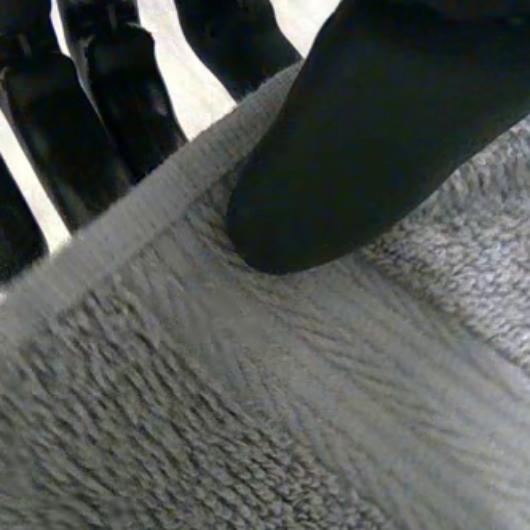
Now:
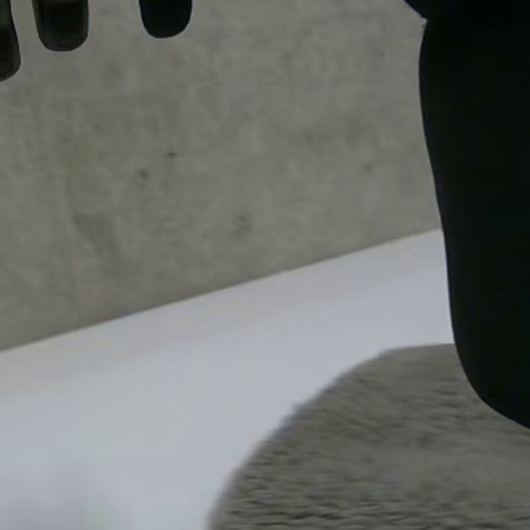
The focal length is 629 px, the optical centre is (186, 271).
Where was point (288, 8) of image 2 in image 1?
out of view
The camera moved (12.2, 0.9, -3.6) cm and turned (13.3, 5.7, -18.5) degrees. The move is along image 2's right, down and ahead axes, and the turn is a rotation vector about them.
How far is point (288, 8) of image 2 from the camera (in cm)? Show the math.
Same point in image 1: out of view, so can't triangulate
Estimated depth ≈ 75.6 cm
